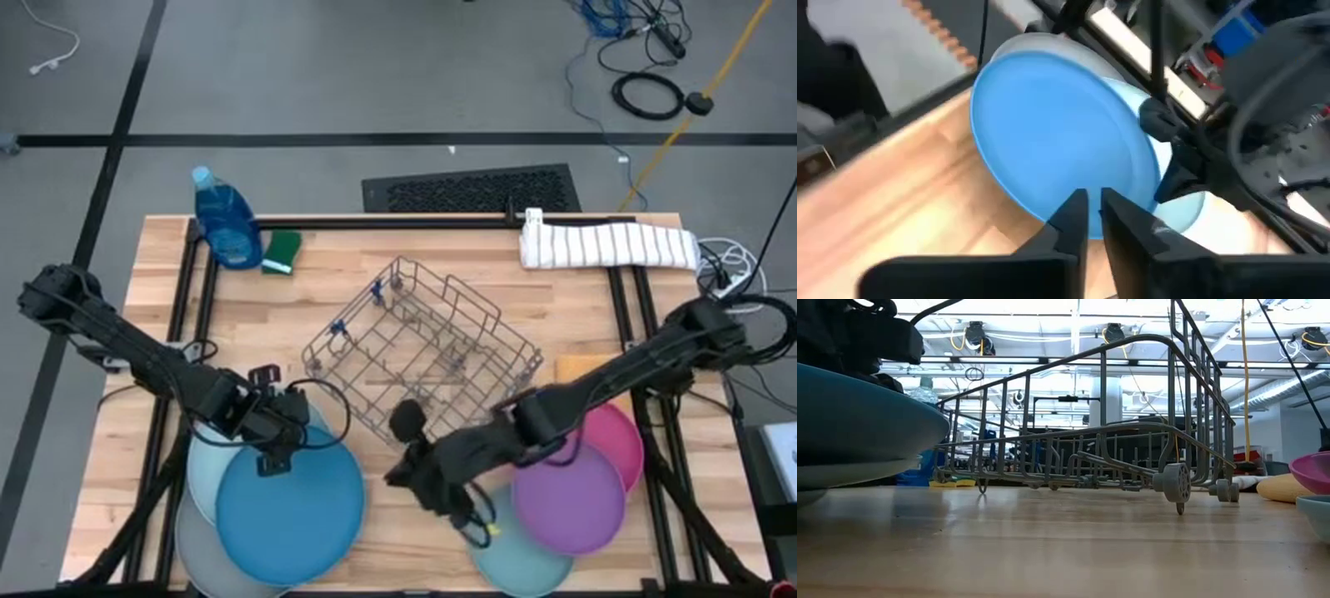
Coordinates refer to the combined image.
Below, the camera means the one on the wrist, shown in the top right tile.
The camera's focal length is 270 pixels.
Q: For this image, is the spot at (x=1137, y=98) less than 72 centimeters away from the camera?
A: Yep.
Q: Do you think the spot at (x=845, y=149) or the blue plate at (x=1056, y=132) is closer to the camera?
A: The spot at (x=845, y=149).
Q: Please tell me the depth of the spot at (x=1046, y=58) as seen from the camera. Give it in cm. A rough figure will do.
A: Roughly 34 centimeters.
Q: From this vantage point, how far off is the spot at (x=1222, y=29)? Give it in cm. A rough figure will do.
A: Roughly 198 centimeters.
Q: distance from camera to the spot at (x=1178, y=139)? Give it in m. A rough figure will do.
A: Roughly 0.27 meters.
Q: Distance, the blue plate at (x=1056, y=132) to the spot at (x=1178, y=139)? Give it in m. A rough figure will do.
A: Roughly 0.14 meters.
